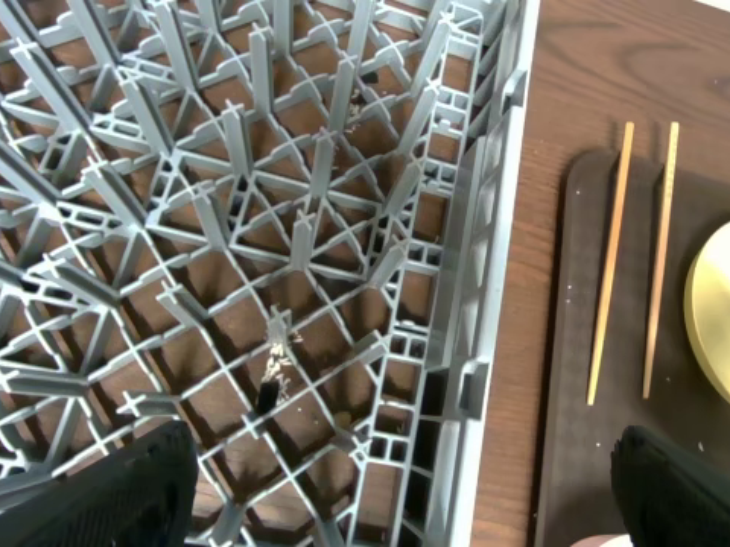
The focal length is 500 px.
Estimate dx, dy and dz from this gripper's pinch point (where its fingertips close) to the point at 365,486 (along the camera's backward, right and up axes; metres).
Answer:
(-0.219, -0.006, -0.102)

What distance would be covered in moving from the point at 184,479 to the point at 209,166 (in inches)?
11.28

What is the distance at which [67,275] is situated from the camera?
29.6 cm

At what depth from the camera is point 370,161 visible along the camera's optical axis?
0.357m

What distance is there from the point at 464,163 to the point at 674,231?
20.4 centimetres

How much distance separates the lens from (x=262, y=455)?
312 millimetres

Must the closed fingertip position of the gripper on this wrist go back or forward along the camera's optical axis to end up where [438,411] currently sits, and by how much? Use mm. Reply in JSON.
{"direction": "forward", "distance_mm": 218}

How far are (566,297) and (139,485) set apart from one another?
353 millimetres

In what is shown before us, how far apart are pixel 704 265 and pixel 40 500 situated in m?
0.465

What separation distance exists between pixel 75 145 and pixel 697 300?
47.6 cm

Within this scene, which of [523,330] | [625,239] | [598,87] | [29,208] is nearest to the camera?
[29,208]

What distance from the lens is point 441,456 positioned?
265mm

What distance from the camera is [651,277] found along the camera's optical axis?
390 mm

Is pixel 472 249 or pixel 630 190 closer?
pixel 472 249

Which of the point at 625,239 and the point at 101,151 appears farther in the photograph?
the point at 625,239

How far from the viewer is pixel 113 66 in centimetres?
35.0

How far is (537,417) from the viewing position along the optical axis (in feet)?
1.139

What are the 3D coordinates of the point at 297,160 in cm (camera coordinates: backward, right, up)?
(-35.5, -4.7, 8.0)

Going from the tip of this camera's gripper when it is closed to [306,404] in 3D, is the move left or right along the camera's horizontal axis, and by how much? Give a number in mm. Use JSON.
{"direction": "left", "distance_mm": 44}

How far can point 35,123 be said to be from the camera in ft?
1.116

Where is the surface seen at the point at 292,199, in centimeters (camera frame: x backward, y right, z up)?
(-35.5, -5.0, 5.2)

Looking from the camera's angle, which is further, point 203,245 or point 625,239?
point 625,239

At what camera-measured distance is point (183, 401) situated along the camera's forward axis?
314 millimetres

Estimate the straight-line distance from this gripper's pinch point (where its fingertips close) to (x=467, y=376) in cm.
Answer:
18.0

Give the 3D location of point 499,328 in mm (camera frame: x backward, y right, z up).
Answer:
(-360, 100, -41)

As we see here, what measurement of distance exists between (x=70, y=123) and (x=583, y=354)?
0.389m

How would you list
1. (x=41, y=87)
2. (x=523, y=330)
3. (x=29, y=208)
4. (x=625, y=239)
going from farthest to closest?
1. (x=625, y=239)
2. (x=523, y=330)
3. (x=29, y=208)
4. (x=41, y=87)
